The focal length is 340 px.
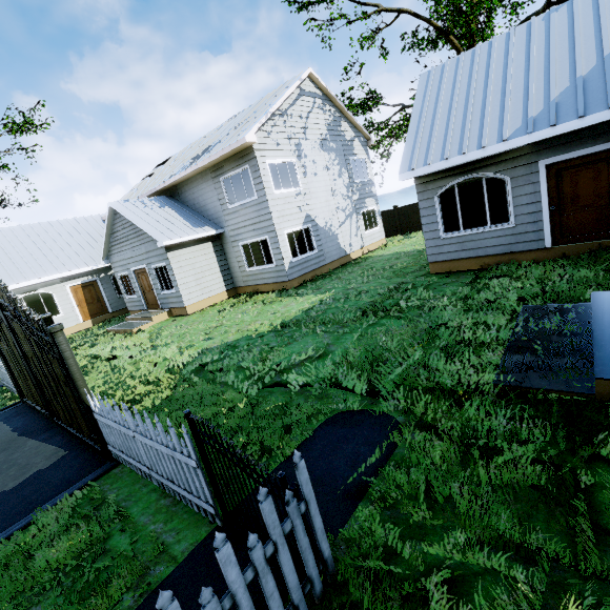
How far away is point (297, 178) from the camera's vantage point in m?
15.7

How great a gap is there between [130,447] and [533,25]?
566 inches

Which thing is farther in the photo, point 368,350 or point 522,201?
point 522,201

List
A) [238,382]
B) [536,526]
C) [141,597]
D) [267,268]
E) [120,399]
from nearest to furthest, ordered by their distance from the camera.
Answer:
[536,526] → [141,597] → [238,382] → [120,399] → [267,268]

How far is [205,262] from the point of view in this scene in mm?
16037

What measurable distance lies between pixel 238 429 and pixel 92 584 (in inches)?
96.2

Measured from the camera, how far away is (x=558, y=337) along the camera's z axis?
5063 millimetres

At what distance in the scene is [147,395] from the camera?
24.6ft

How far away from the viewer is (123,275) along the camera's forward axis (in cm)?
1789

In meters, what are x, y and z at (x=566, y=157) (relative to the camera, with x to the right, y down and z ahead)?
(6.35, -3.60, 8.31)

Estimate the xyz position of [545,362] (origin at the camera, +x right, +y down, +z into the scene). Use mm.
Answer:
(3060, 730, 4343)

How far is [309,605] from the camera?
2627 mm

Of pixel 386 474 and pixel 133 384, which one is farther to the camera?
pixel 133 384

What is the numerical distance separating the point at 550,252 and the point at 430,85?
22.3ft

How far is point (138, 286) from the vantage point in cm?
1723

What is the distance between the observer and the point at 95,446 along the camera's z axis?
5.85 meters

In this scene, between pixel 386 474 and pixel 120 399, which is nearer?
pixel 386 474

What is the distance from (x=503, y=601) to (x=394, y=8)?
22075 mm

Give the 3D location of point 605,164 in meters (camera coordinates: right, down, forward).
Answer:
(7.04, -3.30, 8.03)

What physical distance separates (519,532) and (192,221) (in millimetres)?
16237

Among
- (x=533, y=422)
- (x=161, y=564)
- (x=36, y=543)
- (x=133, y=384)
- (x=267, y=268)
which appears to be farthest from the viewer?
(x=267, y=268)

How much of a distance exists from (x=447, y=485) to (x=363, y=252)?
17.5m

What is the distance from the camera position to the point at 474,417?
4.05m
